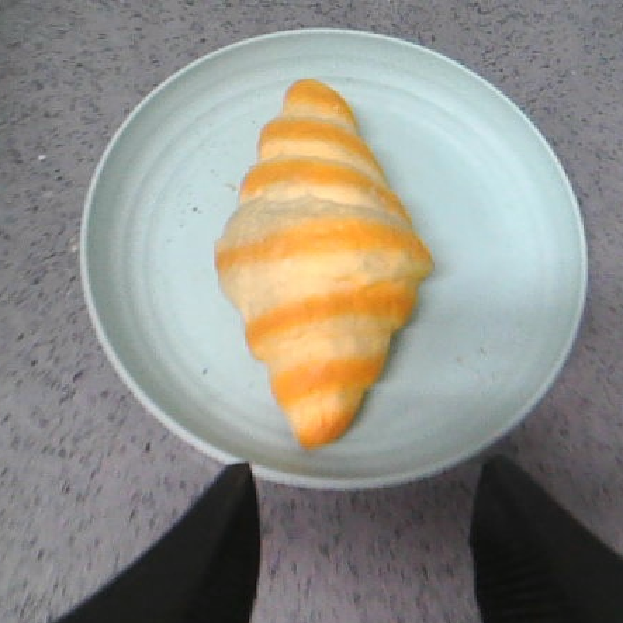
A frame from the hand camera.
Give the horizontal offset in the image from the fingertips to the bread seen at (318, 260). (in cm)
Left 1.8cm.
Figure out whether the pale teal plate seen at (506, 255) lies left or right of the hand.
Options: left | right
right
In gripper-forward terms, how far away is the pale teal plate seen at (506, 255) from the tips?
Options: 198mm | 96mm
198mm
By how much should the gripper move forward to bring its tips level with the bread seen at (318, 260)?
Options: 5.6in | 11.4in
5.6in
